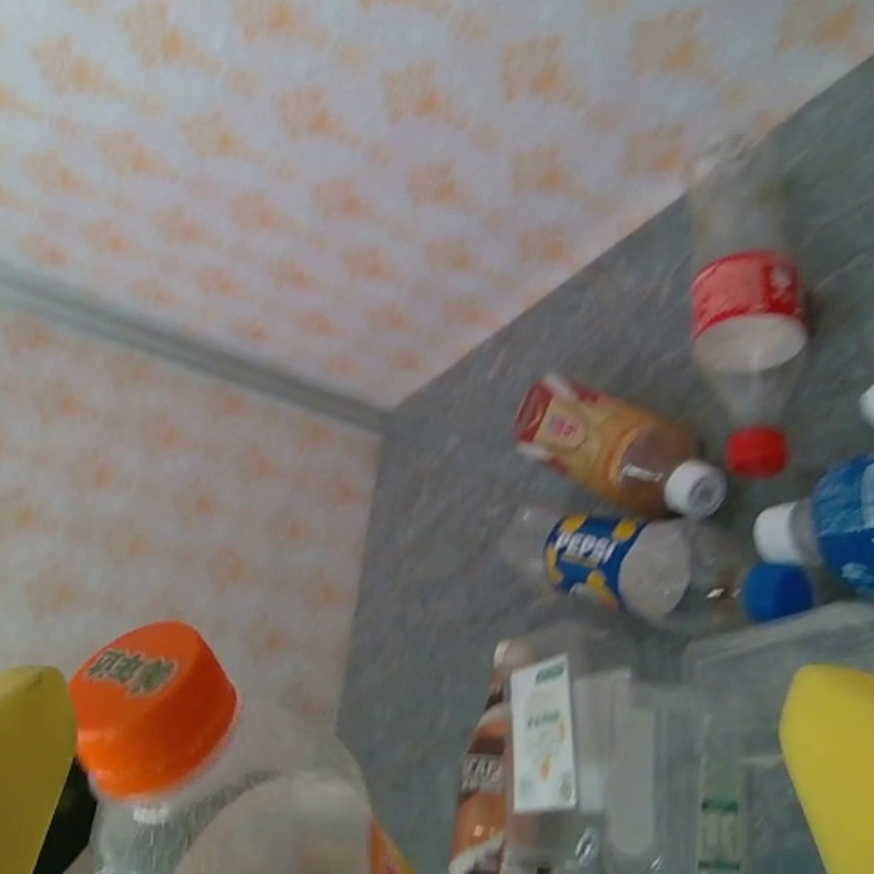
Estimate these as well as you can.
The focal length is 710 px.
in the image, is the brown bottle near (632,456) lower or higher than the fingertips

higher

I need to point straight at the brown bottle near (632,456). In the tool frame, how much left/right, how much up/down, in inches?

right by 5.1 in, down by 5.3 in

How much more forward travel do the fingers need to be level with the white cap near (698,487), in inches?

11.4 in

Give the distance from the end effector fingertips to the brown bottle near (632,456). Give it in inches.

14.7 in

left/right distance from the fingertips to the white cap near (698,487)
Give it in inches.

right by 6.3 in

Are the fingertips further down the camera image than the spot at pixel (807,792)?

no

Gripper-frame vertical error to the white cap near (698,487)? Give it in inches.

down by 5.4 in

